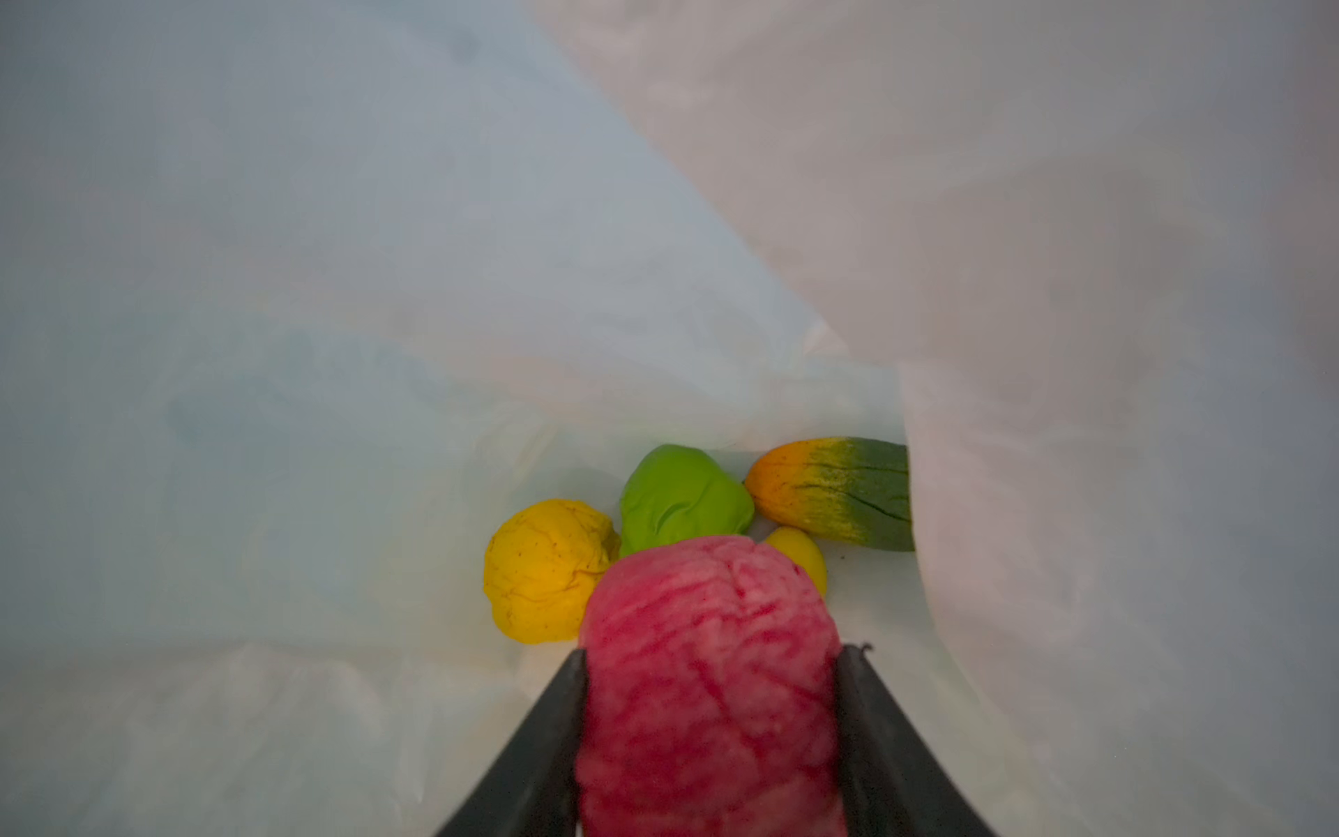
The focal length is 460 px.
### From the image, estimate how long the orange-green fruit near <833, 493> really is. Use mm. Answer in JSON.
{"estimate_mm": 84}

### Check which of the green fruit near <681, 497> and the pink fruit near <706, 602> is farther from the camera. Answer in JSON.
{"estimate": "green fruit"}

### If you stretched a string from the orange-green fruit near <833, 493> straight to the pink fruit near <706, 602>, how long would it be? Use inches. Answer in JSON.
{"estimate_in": 6.7}

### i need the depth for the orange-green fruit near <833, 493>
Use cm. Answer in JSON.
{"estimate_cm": 24.4}

